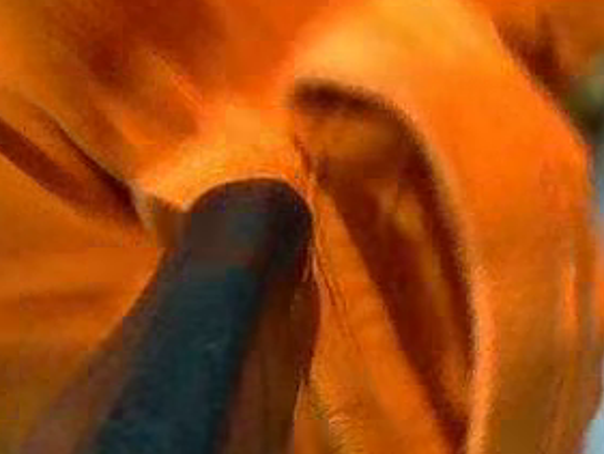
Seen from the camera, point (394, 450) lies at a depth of 10.9 cm.
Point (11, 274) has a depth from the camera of 12.6 cm.
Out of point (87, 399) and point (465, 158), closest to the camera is point (87, 399).
